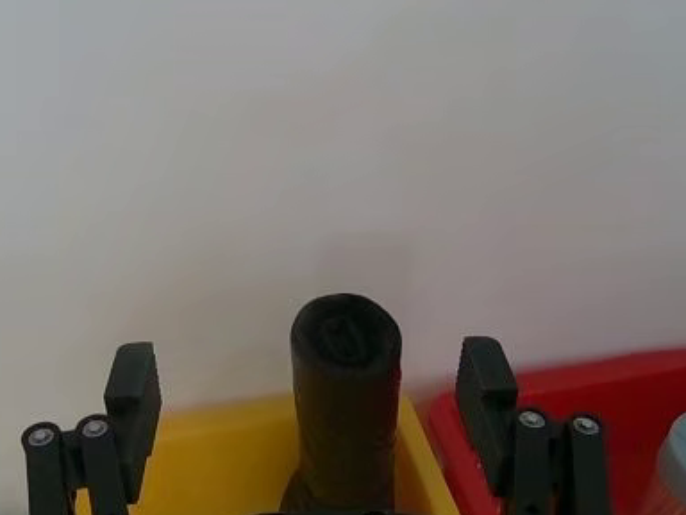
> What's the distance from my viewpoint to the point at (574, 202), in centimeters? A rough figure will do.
35
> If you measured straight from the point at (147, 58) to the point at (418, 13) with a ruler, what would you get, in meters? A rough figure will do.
0.11
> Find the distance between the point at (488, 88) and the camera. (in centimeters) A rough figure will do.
31
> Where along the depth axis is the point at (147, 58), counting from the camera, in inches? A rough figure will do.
11
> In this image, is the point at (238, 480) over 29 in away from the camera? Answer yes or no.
no
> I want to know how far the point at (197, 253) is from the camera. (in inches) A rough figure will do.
13
